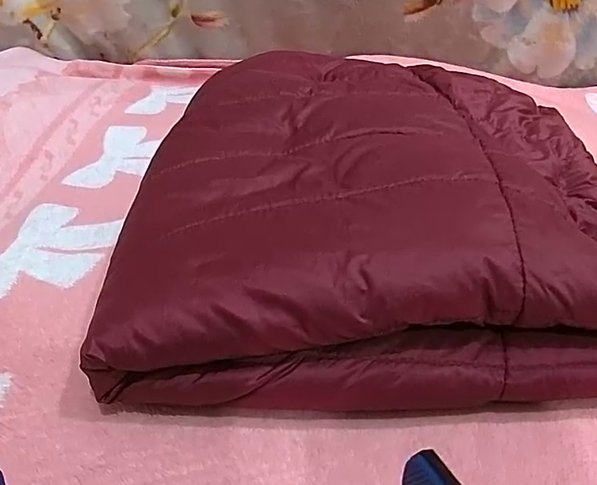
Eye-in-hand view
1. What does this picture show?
It shows a folded, padded maroon garment or cover lying on a pink and white patterned cloth.
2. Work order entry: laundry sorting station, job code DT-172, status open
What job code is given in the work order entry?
The job code is DT-172.
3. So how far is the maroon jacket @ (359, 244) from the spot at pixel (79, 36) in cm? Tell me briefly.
58.2 cm or so.
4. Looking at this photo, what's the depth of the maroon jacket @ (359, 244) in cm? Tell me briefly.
Approximately 16.6 cm.
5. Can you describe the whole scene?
A shiny maroon padded item lies folded on a soft pink cloth with white bow-like shapes. Behind it is a surface with a floral pattern, and dark tips, probably parts of the gripper, show at the bottom edge.
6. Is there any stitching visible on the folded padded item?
Yes, lines of stitching run across it.
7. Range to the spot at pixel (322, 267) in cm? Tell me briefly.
Roughly 16.1 cm.
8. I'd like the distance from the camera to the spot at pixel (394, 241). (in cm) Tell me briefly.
Maybe 16.5 cm.
